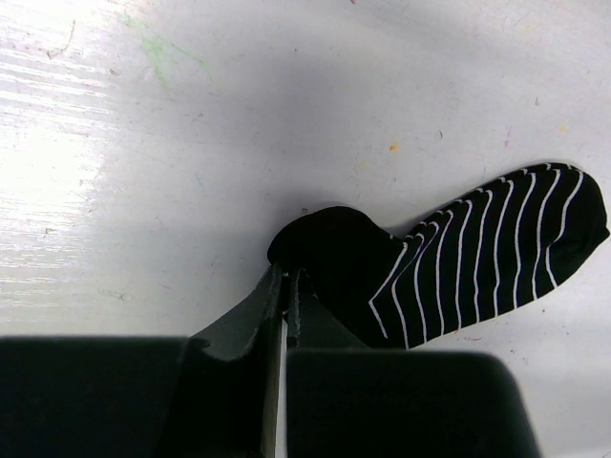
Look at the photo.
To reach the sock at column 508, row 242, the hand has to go right.
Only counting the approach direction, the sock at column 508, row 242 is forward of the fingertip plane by 3.2 centimetres.
